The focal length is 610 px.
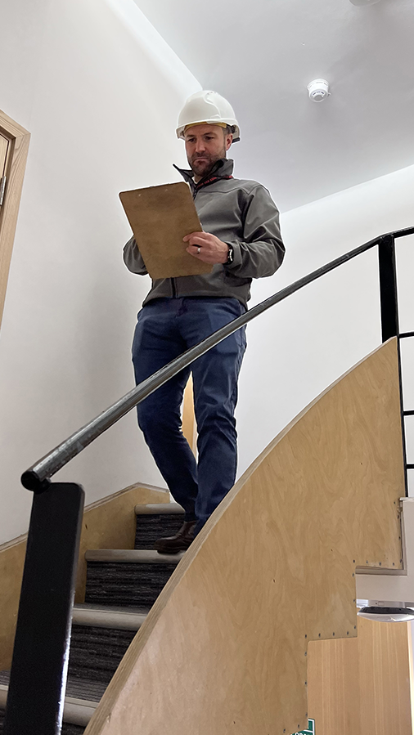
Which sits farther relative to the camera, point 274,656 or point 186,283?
point 186,283

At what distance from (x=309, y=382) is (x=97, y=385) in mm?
1906

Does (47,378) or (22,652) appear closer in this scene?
(22,652)

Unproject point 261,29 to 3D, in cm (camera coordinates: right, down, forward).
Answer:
(26, -161, 296)

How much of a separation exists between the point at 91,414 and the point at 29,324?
0.41 metres

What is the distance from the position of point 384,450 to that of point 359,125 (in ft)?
7.77

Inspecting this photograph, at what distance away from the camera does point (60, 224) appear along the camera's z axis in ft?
7.25

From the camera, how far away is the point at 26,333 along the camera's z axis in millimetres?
2011

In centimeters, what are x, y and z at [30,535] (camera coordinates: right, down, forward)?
(-22, 21, 75)

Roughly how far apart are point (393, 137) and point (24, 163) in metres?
2.40

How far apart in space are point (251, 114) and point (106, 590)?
2692 mm

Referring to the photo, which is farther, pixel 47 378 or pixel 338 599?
pixel 47 378

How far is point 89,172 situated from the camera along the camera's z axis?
2388 millimetres

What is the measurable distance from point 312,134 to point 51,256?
212 centimetres

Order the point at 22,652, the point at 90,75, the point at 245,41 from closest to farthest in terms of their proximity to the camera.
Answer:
the point at 22,652 < the point at 90,75 < the point at 245,41

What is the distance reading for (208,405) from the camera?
1729 mm

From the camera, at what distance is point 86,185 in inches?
92.8

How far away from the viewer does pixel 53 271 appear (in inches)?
84.6

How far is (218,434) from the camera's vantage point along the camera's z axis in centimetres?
168

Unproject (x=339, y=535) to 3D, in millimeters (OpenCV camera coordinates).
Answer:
(336, 427, 1545)

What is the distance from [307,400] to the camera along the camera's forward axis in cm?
385

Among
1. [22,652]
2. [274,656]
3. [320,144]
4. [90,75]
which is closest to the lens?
[22,652]

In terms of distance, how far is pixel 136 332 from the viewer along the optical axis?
2069 millimetres
